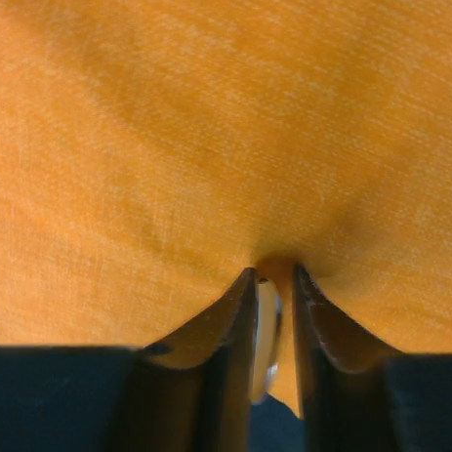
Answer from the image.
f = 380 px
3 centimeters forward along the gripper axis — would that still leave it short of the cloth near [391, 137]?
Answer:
no
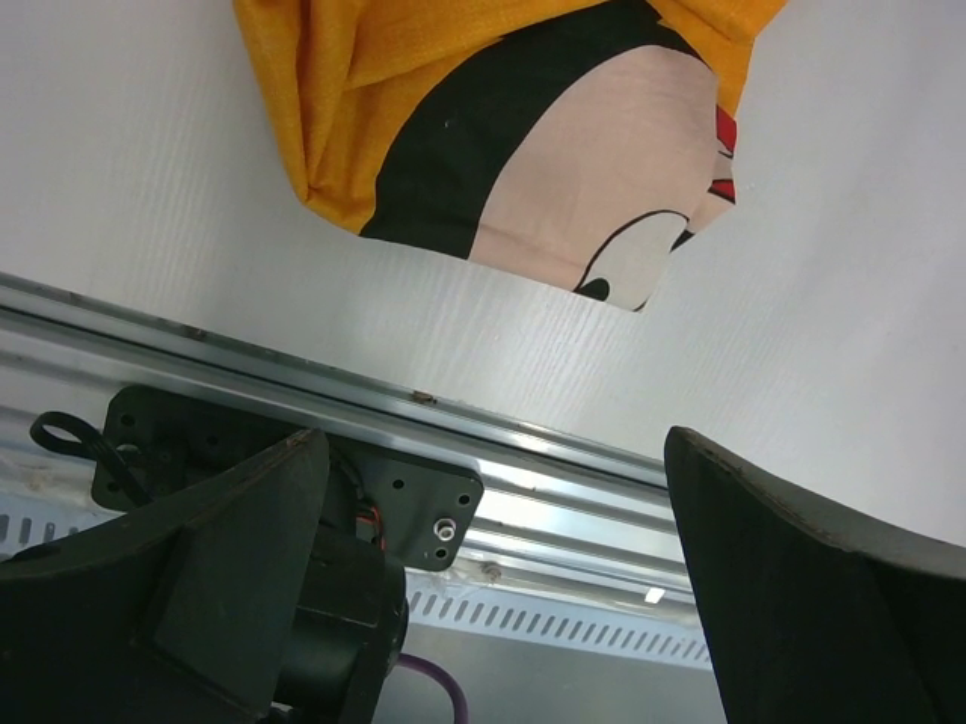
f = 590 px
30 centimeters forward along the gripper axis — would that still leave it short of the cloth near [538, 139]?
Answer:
no
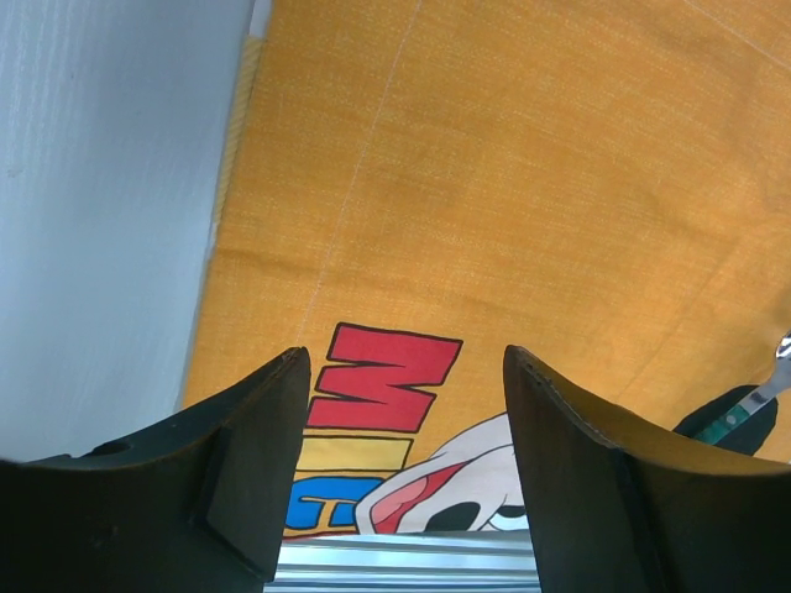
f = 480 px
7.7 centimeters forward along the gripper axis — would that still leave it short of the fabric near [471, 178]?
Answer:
yes
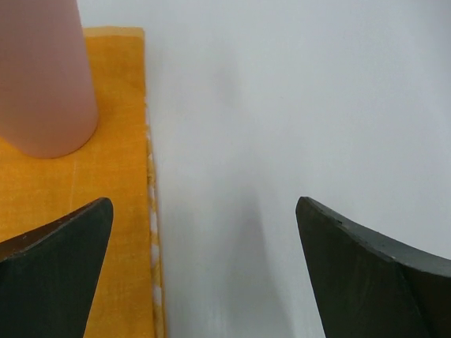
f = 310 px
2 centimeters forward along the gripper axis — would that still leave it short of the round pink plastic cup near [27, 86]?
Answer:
yes
